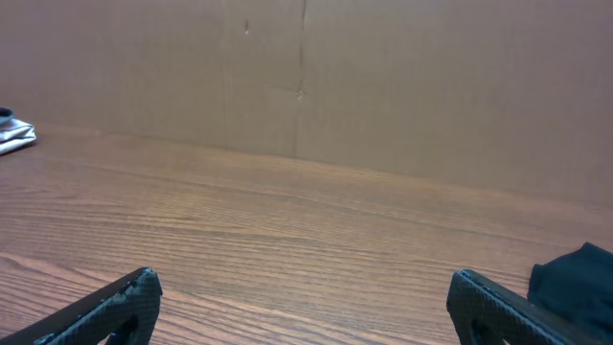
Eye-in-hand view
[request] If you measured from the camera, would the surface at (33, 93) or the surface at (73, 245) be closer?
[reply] the surface at (73, 245)
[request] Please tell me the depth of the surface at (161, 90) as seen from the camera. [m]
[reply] 0.628 m
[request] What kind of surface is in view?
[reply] A brown wood-grain surface
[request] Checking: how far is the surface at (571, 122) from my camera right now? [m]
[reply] 0.531 m
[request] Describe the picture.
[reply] A mostly empty wood-grain surface sits before a plain brown wall, with two dark gripper fingers at the bottom, a dark fabric-like item at the right edge and a dark and white item at the left edge.
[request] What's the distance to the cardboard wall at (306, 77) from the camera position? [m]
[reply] 0.572 m
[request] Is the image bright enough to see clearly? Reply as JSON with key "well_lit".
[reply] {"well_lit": true}
